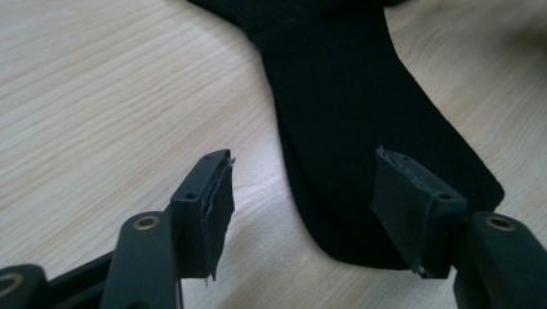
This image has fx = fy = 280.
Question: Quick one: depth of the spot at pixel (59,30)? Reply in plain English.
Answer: The spot at pixel (59,30) lies at roughly 17.9 centimeters from the camera.

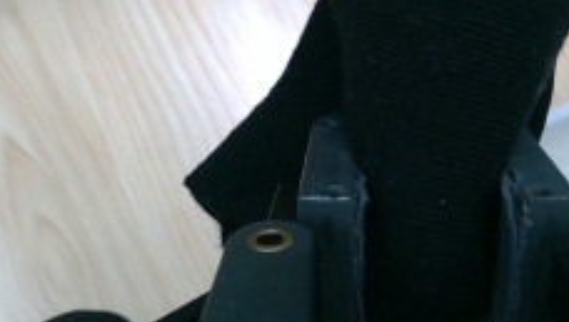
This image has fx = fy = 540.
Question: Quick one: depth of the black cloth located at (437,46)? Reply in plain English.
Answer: The black cloth located at (437,46) lies at roughly 7.2 centimeters from the camera.

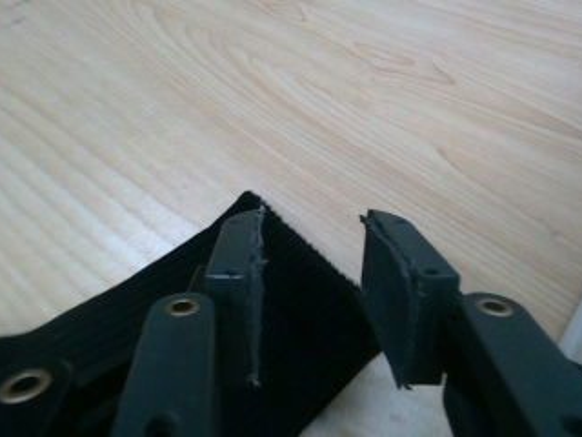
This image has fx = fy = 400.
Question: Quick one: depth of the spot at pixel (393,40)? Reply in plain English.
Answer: The spot at pixel (393,40) lies at roughly 23.4 centimeters from the camera.

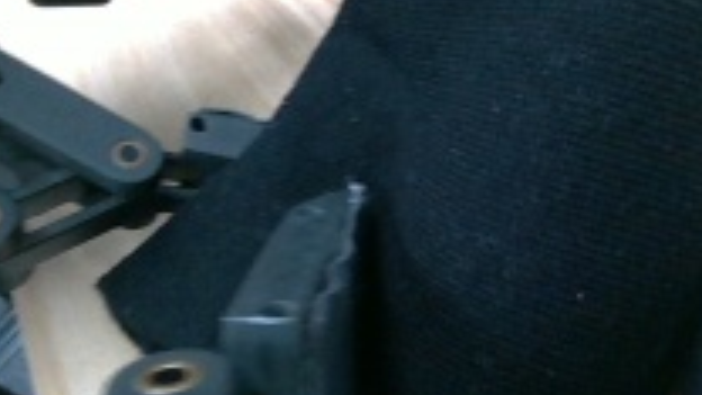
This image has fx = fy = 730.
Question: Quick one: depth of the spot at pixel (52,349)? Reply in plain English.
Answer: The spot at pixel (52,349) lies at roughly 19.5 centimeters from the camera.

